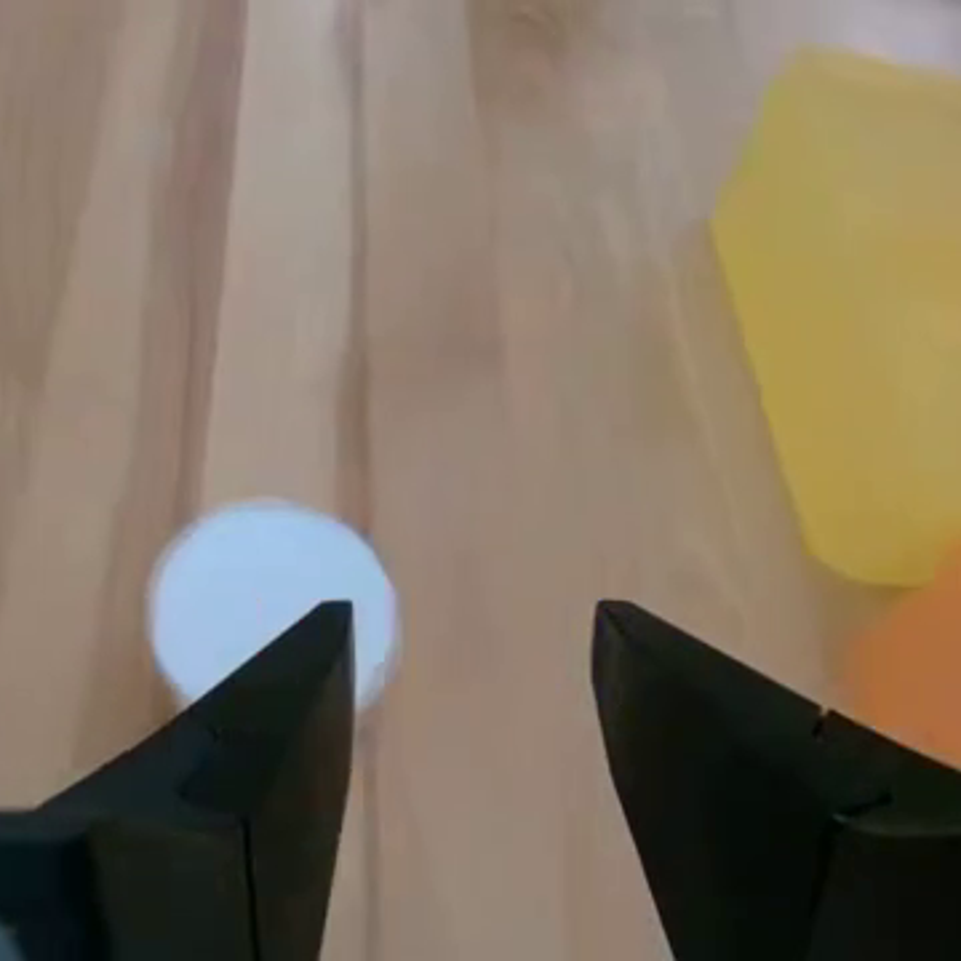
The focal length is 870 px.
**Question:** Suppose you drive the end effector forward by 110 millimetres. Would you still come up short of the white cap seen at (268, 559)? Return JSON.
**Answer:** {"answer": false}

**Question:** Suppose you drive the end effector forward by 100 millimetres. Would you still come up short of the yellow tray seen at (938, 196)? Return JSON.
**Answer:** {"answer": true}

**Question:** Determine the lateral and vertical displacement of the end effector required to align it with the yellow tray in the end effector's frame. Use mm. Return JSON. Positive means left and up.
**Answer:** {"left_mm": -216, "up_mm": 43}

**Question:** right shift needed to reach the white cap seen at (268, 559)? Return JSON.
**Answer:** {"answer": false}

